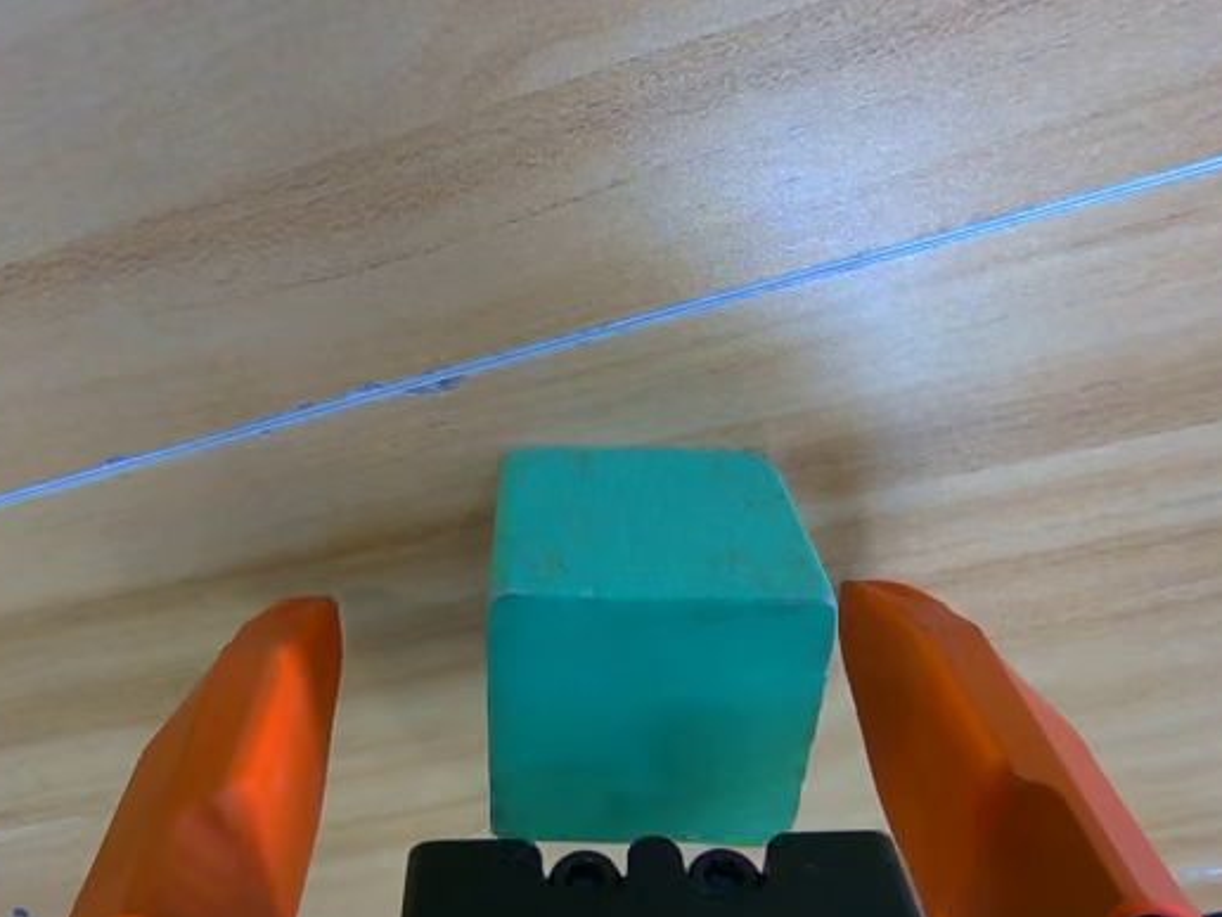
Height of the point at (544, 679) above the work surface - 4 centimeters
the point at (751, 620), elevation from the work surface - 4 centimeters
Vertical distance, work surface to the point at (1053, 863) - 7 centimeters
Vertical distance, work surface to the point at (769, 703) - 4 centimeters
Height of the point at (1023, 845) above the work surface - 6 centimeters
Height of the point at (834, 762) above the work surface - 0 centimeters
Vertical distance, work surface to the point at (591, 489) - 2 centimeters
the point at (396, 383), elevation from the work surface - 0 centimeters
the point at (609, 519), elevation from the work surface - 3 centimeters
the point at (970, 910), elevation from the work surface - 6 centimeters
